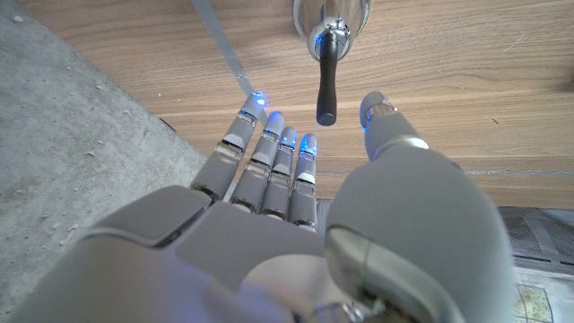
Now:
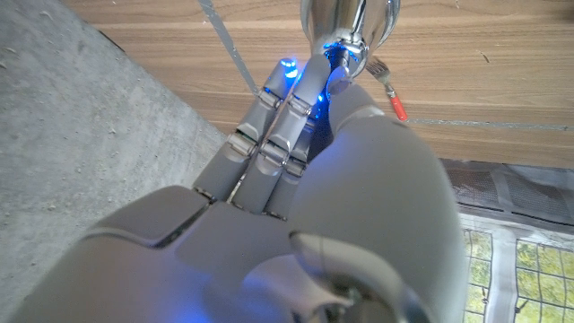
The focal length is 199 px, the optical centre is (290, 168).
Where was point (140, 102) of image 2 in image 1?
[182, 170]
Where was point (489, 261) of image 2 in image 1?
[550, 322]
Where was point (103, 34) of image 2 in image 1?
[162, 120]
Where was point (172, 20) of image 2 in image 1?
[221, 108]
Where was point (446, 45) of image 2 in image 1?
[456, 113]
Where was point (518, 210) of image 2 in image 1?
[568, 259]
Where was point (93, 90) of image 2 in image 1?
[149, 165]
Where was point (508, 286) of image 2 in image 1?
out of view
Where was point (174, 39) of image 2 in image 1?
[219, 121]
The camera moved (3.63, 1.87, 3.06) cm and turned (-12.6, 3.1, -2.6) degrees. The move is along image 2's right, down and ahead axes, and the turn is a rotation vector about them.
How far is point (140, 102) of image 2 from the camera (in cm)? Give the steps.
Same point in image 1: (182, 170)
Lens distortion: small
With the camera's turn undone = (182, 170) rotated by (12.6, -3.1, 2.6) degrees = (166, 119)
Parallax in x = 166 − 140 = 26 px
Pixels from centre = 166 − 290 = -124 px
Depth = (focal length × move right − pixels from centre × move ahead) ÷ parallax = (199 × 3.63 − (-124) × 3.06) ÷ 26 = (722.37 − (-379.44)) ÷ 26 = 1101.81 ÷ 26 = 42.4 cm
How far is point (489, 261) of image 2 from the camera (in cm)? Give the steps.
Same point in image 1: (550, 322)
Lens distortion: small, but non-square pixels can throw off triangulation
Depth by eye ≈ 55.5 cm
